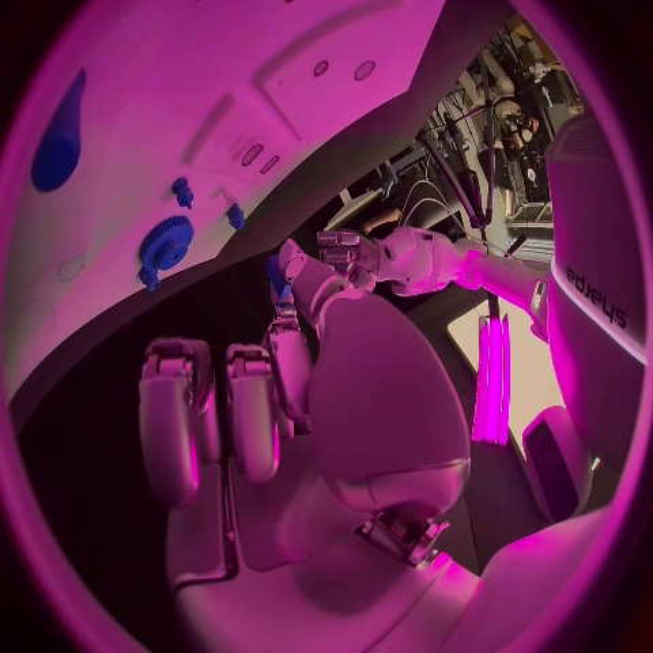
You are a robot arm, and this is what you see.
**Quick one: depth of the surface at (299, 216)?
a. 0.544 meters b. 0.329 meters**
a

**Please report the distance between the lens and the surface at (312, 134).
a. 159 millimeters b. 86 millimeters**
a

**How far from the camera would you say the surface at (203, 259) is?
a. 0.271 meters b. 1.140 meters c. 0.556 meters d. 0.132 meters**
a

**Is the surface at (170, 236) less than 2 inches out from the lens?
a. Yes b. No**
b

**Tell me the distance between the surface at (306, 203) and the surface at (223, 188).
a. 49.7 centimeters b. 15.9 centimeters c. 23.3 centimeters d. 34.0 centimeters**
d

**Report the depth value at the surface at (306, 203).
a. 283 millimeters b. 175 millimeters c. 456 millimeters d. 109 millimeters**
c

